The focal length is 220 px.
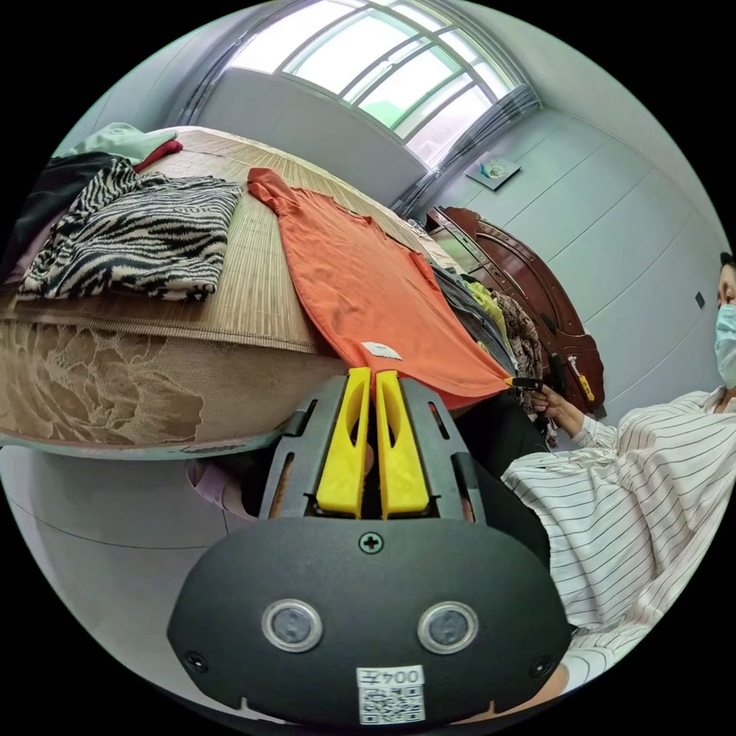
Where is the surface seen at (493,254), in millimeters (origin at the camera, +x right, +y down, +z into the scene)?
(1103, -1091, 1591)

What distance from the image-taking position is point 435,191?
2038 mm

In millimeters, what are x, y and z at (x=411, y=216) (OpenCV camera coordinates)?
(492, -1940, 2209)

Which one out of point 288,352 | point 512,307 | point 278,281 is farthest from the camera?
point 512,307

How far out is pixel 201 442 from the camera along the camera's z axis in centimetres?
23.1

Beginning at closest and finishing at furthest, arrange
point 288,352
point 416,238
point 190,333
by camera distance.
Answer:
point 190,333
point 288,352
point 416,238

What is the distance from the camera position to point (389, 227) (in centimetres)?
105.4

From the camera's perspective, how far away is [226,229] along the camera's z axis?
0.721 feet

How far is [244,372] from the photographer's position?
0.675 ft

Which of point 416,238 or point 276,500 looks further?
point 416,238

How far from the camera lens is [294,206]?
1.314ft

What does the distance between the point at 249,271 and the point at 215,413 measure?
0.187m

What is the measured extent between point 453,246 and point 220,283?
211.8 centimetres

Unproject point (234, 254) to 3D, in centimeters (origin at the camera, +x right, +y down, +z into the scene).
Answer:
(-19.1, -16.8, 23.9)

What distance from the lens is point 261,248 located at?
28.4 cm

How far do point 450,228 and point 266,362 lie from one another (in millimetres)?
2317

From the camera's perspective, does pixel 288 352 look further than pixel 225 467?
No

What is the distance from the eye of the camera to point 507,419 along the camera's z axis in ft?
1.863

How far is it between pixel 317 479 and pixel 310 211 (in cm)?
62.2

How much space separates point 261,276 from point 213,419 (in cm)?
19.3

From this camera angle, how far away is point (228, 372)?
0.638 feet

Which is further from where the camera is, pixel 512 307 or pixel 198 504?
pixel 512 307

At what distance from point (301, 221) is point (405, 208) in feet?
8.072
